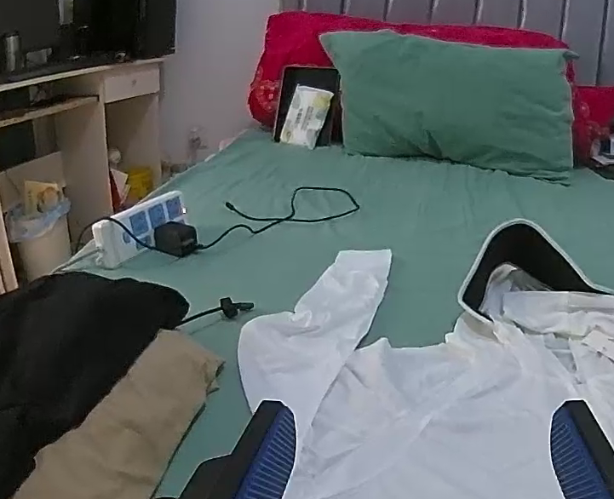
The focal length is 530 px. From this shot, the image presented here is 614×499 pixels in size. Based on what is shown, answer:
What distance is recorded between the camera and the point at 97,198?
73.91 inches

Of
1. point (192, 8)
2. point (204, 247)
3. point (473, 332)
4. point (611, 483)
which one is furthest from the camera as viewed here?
point (192, 8)

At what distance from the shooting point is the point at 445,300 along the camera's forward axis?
0.676 m

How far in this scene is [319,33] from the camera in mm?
1524

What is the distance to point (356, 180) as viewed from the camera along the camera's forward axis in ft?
3.956

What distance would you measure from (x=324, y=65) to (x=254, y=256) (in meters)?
0.890

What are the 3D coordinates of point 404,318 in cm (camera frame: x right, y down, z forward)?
(12.0, 8.5, 63.9)

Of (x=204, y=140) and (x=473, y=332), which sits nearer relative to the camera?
(x=473, y=332)

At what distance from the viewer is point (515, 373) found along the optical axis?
0.510 metres

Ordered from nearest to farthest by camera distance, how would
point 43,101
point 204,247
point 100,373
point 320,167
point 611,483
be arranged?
point 611,483, point 100,373, point 204,247, point 320,167, point 43,101

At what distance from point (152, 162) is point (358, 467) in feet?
6.239

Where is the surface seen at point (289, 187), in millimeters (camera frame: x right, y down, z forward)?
(-39, -134, 1148)

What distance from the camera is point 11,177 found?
1.656 metres

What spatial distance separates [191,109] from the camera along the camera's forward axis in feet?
7.061

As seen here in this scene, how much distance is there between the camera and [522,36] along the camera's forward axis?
57.85 inches

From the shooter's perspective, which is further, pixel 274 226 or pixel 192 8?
pixel 192 8

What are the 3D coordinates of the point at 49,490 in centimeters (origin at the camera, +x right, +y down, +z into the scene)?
(-19.0, 16.1, 31.0)

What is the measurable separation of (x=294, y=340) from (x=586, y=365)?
0.328 m

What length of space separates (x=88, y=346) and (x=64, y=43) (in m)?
1.806

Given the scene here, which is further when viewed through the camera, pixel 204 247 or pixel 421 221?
pixel 421 221

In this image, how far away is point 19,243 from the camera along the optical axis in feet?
5.099

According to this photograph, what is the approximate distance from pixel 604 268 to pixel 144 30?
5.719ft

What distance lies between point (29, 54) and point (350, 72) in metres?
1.233
